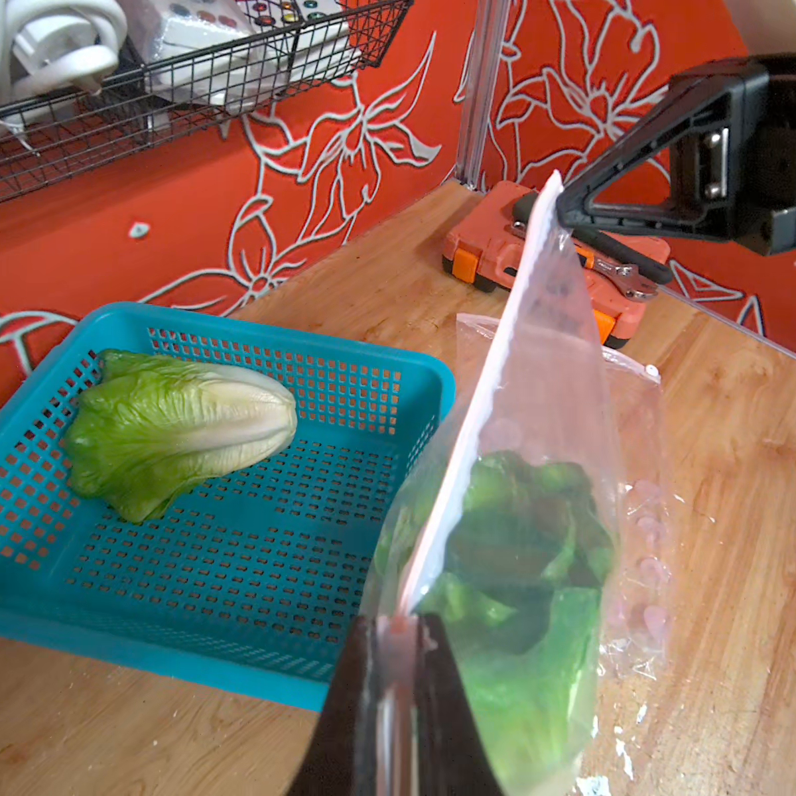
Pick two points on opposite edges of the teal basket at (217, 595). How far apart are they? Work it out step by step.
True span: about 26.6 cm
Edges: (123, 664), (207, 315)
Apparent span = sqrt((207 - 123)^2 + (664 - 315)^2) = 359 px
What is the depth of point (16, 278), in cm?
39.3
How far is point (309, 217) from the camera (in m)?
0.62
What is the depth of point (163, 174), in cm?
44.3
